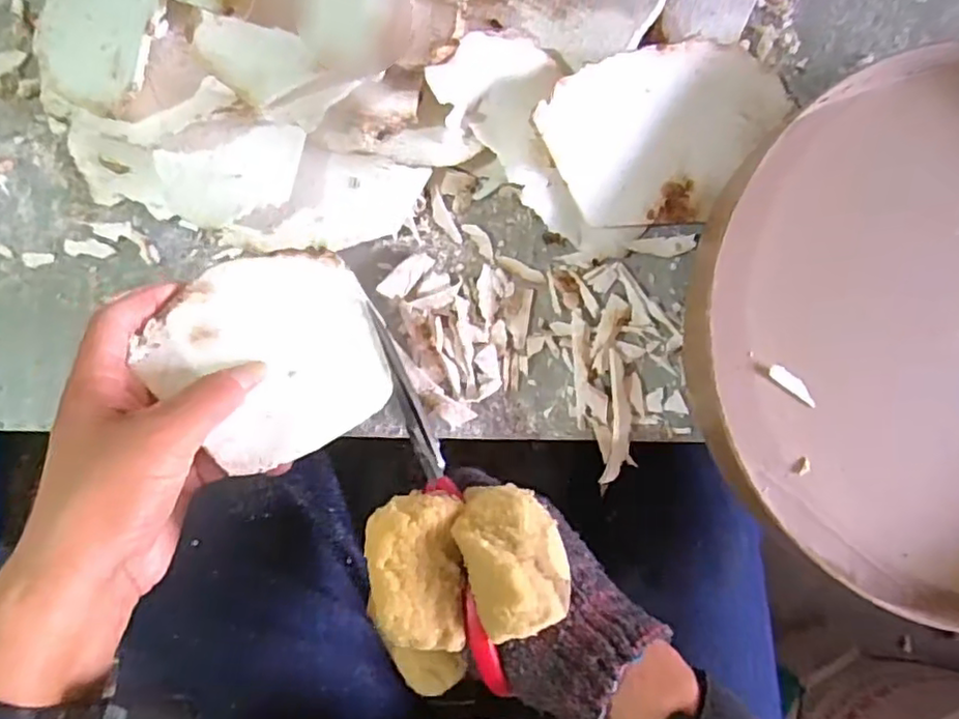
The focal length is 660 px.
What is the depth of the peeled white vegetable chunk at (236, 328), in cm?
31.6
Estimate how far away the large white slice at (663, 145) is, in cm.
36.7
